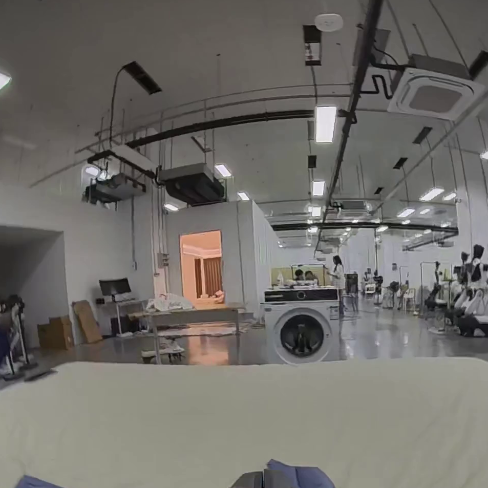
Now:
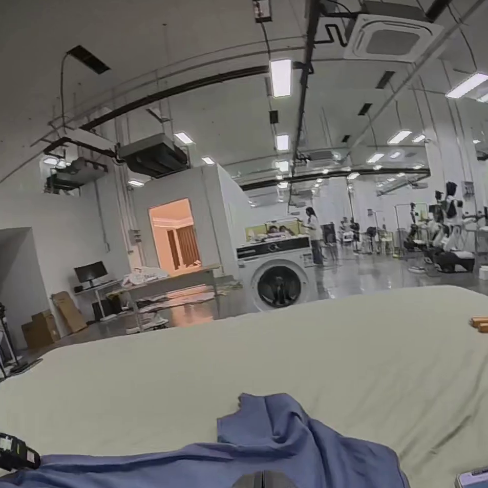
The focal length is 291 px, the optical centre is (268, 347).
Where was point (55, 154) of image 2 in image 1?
[97, 165]
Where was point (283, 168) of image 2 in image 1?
[315, 213]
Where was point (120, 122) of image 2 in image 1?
[164, 145]
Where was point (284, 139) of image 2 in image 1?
[320, 184]
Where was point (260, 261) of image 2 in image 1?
[286, 308]
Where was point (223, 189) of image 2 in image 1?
[255, 226]
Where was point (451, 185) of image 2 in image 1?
[479, 248]
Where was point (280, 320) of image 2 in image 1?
[307, 380]
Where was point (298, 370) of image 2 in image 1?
[327, 440]
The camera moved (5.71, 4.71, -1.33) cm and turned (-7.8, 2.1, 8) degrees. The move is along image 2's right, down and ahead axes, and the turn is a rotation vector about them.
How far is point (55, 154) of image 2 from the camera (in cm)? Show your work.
In image 1: (97, 165)
Lens distortion: too large to triangulate
Depth ≈ 400.7 cm
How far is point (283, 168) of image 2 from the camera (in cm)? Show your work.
In image 1: (315, 213)
Lens distortion: too large to triangulate
Depth ≈ 755.9 cm
